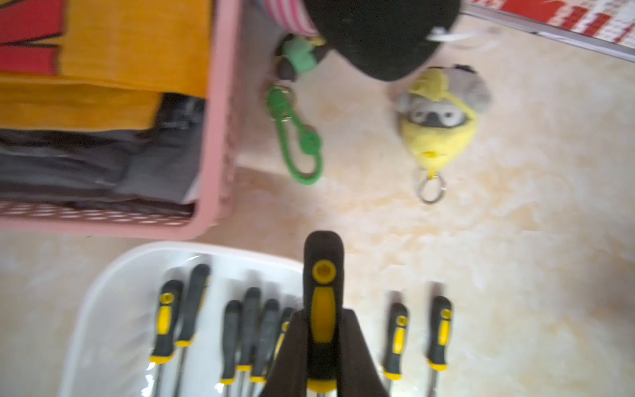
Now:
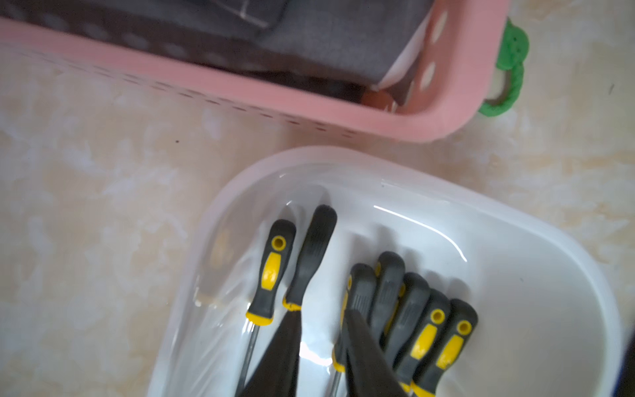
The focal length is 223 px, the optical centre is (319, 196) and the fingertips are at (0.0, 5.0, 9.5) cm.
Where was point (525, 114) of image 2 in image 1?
[332, 179]
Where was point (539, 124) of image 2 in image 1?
[342, 183]
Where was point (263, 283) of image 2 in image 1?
[159, 330]
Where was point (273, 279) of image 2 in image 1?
[166, 326]
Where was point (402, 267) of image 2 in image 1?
[258, 297]
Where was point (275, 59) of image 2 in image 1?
[127, 196]
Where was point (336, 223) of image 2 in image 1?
[211, 275]
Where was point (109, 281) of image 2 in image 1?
[33, 357]
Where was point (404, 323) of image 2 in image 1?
[264, 337]
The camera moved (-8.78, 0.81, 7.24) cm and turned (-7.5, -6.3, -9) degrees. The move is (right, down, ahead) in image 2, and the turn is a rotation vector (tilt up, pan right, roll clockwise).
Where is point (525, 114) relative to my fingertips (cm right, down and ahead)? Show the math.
In image 1: (332, 179)
Lens distortion: small
Corrected for the turn = (332, 179) rotated by (7.5, 6.3, 9) degrees = (362, 153)
Shift in x = 362 - 525 = -163 px
Pixels from centre = 362 - 319 = 43 px
Depth = (focal length * move right - pixels from centre * move ahead) / shift = (223 * (-8.78) - 43 * 7.24) / (-163) = (-1957.94 - 311.32) / (-163) = -2269.26 / (-163) = 13.9 cm
Right of the camera ≈ 12.8 cm
Down from the camera ≈ -4.8 cm
Offset = (right, down, depth) - fingertips = (12.8, -4.8, 13.9) - (0.0, 5.0, 9.5) = (12.8, -9.8, 4.4) cm
Would the fingertips close on that exact spot? no
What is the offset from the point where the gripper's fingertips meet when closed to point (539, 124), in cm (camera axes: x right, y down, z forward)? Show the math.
In image 1: (342, 183)
Lens distortion: small
Corrected for the turn = (342, 183) rotated by (7.5, 6.3, 9) degrees = (372, 159)
Shift in x = 372 - 539 = -167 px
Pixels from centre = 372 - 319 = 53 px
Depth = (focal length * move right - pixels from centre * move ahead) / shift = (223 * (-8.78) - 53 * 7.24) / (-167) = (-1957.94 - 383.72) / (-167) = -2341.66 / (-167) = 14.0 cm
Right of the camera ≈ 13.8 cm
Down from the camera ≈ -4.2 cm
Offset = (right, down, depth) - fingertips = (13.8, -4.2, 14.0) - (0.0, 5.0, 9.5) = (13.8, -9.2, 4.5) cm
Would the fingertips close on that exact spot? no
